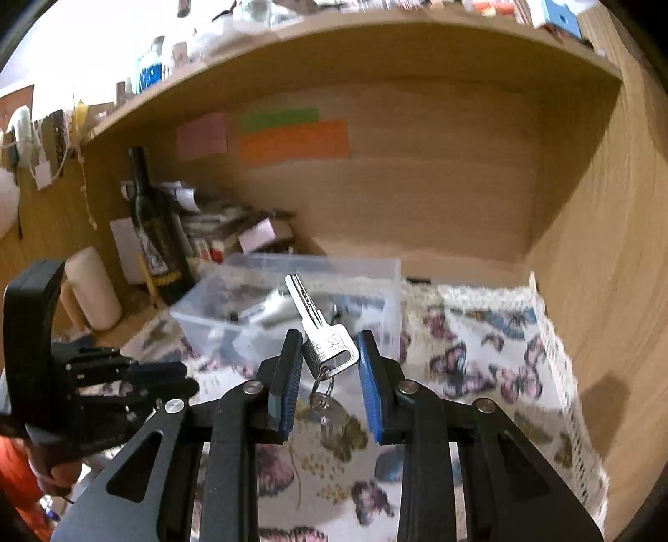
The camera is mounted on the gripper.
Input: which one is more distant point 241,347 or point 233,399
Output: point 241,347
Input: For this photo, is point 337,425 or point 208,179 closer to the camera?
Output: point 337,425
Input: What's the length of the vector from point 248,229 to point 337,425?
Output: about 33.9 cm
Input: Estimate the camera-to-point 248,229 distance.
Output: about 42.5 cm
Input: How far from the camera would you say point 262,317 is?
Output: about 33.9 cm
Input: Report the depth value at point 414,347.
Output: about 29.2 cm
